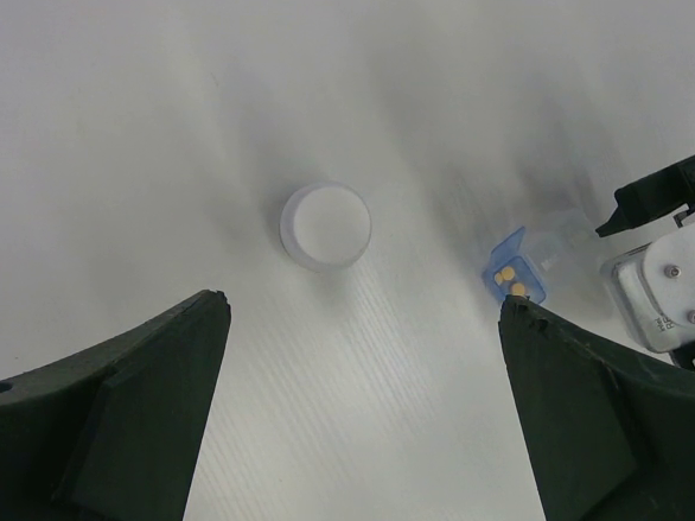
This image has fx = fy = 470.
Input: fingertips to the white cap at pixel <326, 226>, forward component along the tool axis only, in centimetres? Digits only.
Output: 7.3
Input: Is the white cap at pixel <326, 226> to the gripper's left or to its right?
Output: left
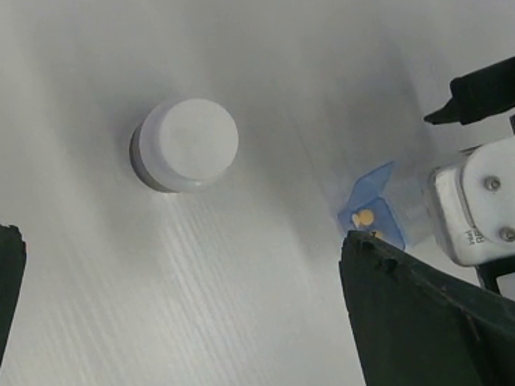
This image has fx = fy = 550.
Input: fingertips to the white cap at pixel <183, 145>, forward component along the tool axis only, in centimetres? Digits only.
Output: 9.1
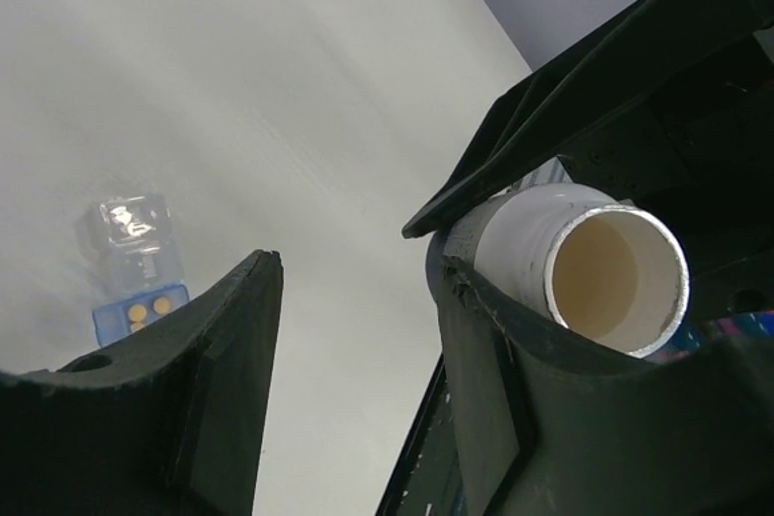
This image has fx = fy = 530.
Input: fingertips to the vial at pixel <136, 256>, forward component along the tool axis only, in centimetres? Digits only.
Output: 8.7
